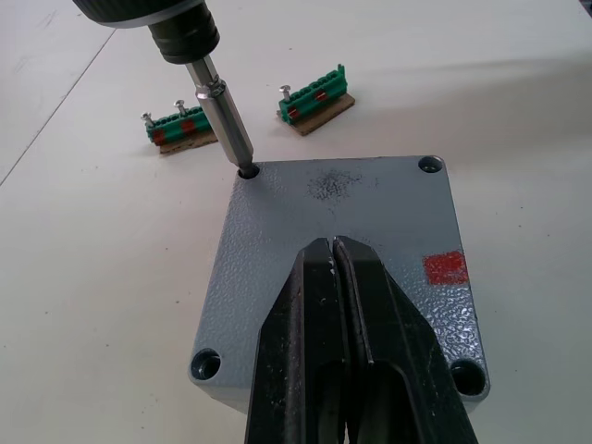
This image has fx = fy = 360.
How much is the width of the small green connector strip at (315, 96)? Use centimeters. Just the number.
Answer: 1.5
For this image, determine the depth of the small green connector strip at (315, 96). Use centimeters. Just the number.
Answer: 22.0
